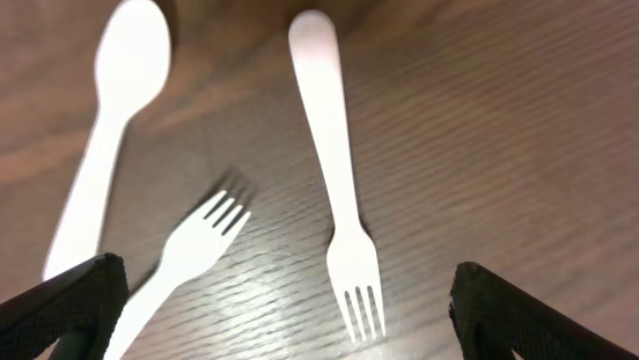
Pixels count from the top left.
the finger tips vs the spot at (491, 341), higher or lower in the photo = Higher
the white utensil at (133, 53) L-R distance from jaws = Left: 0.076 m
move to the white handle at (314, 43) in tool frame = Right: 0.013 m, then up: 0.043 m, then forward: 0.113 m
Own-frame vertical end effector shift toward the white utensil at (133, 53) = Up
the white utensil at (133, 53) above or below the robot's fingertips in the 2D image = Above
